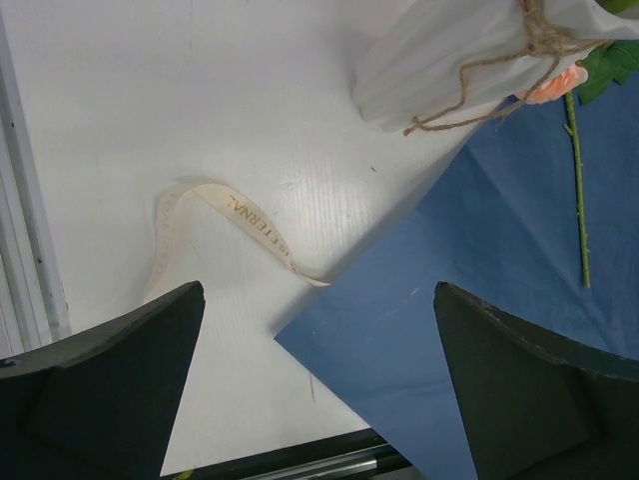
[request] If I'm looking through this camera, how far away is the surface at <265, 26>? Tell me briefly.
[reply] 33.9 cm.
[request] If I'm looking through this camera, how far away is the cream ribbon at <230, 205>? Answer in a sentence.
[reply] It's about 35.3 cm away.
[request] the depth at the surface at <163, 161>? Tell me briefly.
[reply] Approximately 33.8 cm.
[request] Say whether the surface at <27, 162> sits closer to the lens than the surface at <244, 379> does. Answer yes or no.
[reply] yes
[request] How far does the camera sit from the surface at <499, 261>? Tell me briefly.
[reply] Looks like 41.7 cm.
